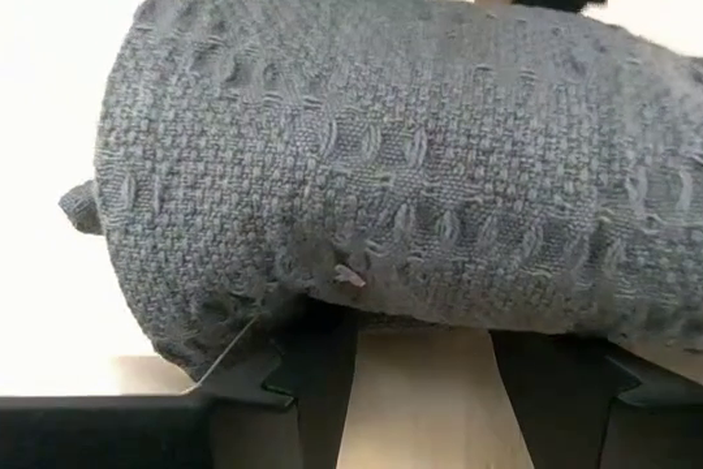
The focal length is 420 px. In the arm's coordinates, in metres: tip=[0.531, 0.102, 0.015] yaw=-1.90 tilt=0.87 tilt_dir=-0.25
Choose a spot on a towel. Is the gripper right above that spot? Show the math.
Towel: pixel (443, 196)
Spot straight below the gripper: (429, 308)
Offset right in the picture: about 0.003 m
Offset up in the picture: about 0.002 m
Picture right, in the arm's axes = (cos(yaw), sin(yaw)) = (cos(-1.90), sin(-1.90)) = (-0.323, -0.946)
Picture up, in the arm's axes = (-sin(yaw), cos(yaw)) = (0.946, -0.323)
Move = offset right * picture right + offset up * picture up = 0.003 * (-0.323, -0.946) + 0.002 * (0.946, -0.323) = (0.001, -0.003) m
Goal = tip + move = (0.531, 0.102) + (0.001, -0.003) = (0.532, 0.099) m
Distance to move = sqrt(0.001^2 + (-0.003)^2) = 0.003 m
Lined up (within 0.02 m)? 0.003 < 0.02, so yes
